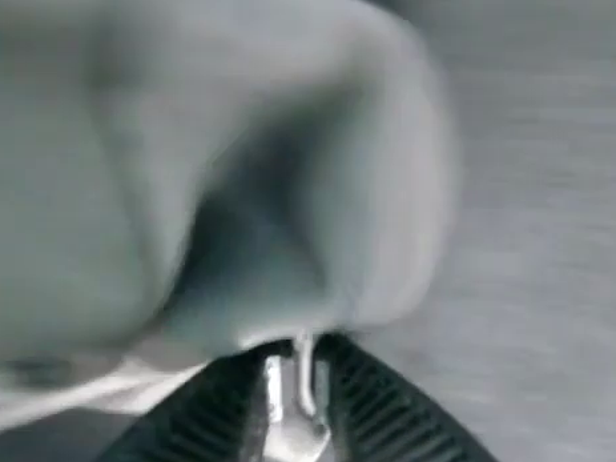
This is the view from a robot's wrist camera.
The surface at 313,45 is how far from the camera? Estimated at 10.0 cm.
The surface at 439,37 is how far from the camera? Estimated at 10.4 cm.
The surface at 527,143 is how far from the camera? Estimated at 11.0 cm.
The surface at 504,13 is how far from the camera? Estimated at 10.2 cm.
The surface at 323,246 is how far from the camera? Estimated at 11.4 cm.
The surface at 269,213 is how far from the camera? Estimated at 11.3 cm.
